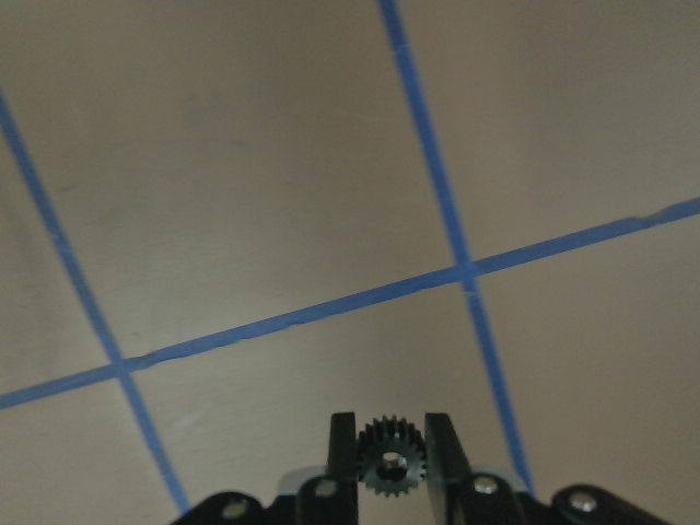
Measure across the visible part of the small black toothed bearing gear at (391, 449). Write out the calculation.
Real size ≈ 2.1 cm
Opposite edges: (389, 418), (394, 494)
Size in pixels = √((394 - 389)² + (494 - 418)²) = 76 px
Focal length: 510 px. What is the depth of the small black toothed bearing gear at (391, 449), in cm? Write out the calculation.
Distance = focal length · real size / size in pixels = 510 · 2.1 / 76 = 14.1 cm
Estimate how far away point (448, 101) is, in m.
0.295
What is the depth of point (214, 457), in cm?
35.7
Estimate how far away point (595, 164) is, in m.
0.301
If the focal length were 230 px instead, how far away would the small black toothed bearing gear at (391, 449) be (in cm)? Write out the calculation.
Distance = focal length · real size / size in pixels = 230 · 2.1 / 76 = 6.4 cm
